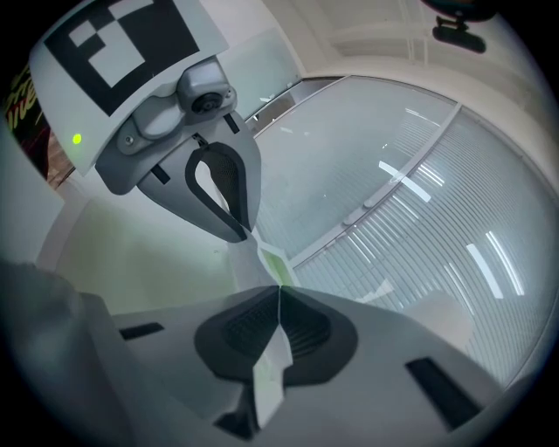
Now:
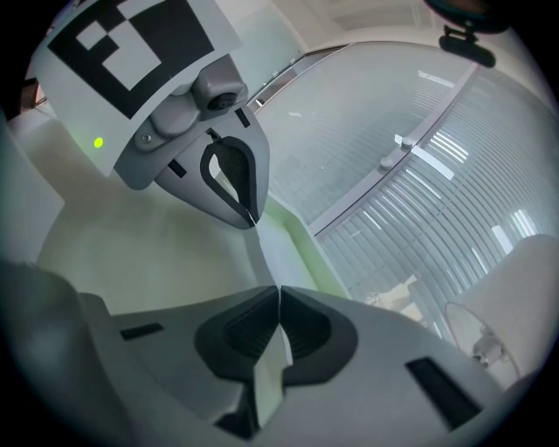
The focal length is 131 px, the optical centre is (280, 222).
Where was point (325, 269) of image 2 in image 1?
hidden
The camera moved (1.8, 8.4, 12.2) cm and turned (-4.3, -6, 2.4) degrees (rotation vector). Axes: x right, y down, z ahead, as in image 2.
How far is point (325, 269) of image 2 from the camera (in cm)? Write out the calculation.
Match in image 1: hidden, so can't triangulate
Depth by eye ~ 23.2 cm
